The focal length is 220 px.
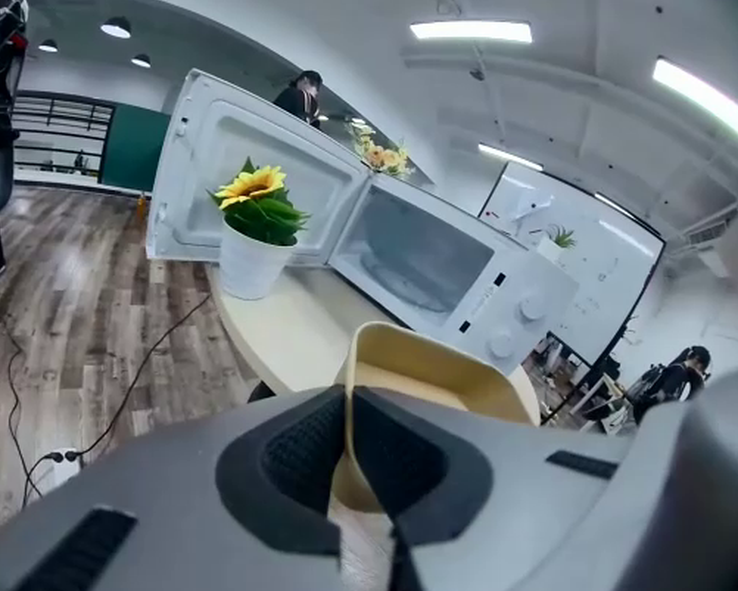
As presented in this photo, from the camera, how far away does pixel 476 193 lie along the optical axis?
3999 millimetres

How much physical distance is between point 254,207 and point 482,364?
0.277 m

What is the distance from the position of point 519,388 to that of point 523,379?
95 millimetres

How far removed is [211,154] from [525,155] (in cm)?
530.1

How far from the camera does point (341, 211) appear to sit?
436 millimetres

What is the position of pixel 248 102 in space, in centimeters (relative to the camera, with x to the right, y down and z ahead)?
(-14.2, -23.6, 19.1)

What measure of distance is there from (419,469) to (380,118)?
4.313 meters

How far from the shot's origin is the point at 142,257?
1.075m

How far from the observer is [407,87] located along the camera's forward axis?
2.941 metres

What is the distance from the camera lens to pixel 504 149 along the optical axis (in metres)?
3.476

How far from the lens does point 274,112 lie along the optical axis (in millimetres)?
223

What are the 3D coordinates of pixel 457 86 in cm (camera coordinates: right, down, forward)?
(159.3, -344.9, 275.5)

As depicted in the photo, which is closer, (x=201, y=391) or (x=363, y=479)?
(x=363, y=479)

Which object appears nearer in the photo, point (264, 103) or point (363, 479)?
point (363, 479)

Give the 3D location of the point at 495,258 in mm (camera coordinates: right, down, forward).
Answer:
(217, -60, 357)

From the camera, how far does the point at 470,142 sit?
3986mm

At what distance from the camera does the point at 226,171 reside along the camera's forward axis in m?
0.234

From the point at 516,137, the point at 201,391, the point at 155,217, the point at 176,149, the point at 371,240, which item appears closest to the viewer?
the point at 176,149

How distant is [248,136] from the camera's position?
8.81 inches

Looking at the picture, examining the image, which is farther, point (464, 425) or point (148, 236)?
point (148, 236)

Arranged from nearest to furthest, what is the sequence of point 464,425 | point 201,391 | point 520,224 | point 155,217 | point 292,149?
1. point 464,425
2. point 155,217
3. point 292,149
4. point 201,391
5. point 520,224

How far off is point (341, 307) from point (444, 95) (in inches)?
188.56

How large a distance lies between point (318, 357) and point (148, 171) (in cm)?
284.9
